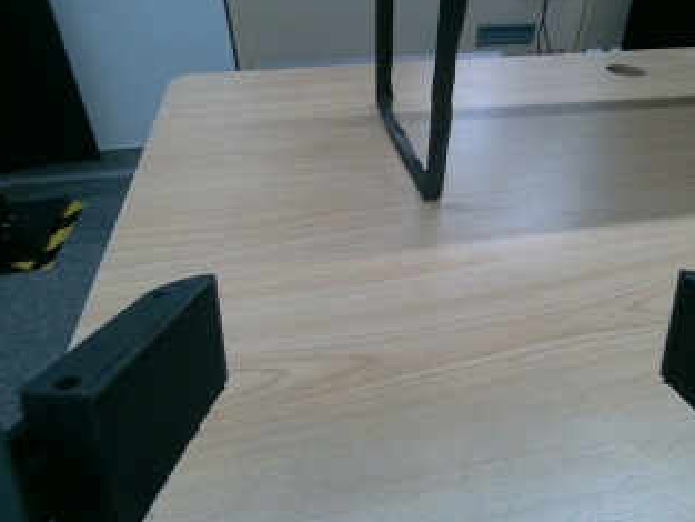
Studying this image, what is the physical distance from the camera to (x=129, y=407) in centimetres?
6.7

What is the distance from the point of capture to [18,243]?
134.3 cm

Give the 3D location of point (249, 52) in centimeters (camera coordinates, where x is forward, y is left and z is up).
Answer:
(155.5, 30.4, 65.9)

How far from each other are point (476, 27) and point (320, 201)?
1.549m

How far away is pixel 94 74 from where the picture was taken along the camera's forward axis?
1503 mm

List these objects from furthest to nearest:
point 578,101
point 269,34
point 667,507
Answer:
point 269,34
point 578,101
point 667,507

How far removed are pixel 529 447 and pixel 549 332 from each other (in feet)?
0.207

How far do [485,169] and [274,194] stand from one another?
152 millimetres

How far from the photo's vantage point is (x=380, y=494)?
0.528 ft

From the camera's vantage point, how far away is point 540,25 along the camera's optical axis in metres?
1.614

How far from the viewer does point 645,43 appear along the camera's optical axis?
148.0 cm

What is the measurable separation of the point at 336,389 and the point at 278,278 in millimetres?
79

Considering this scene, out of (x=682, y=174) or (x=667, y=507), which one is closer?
(x=667, y=507)

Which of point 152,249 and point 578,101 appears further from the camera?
point 578,101

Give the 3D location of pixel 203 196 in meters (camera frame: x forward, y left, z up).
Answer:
(0.328, 0.094, 0.042)

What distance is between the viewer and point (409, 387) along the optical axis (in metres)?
0.196

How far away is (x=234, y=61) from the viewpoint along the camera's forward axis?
1.544 meters

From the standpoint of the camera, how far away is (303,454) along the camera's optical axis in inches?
6.88

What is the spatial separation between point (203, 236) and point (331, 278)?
8.7 centimetres

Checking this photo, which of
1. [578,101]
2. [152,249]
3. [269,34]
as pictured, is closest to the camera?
[152,249]

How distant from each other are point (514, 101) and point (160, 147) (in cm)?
32.5

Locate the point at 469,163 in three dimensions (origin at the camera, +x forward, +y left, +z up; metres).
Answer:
(0.356, -0.092, 0.073)

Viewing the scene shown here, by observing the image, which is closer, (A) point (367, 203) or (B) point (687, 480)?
(B) point (687, 480)
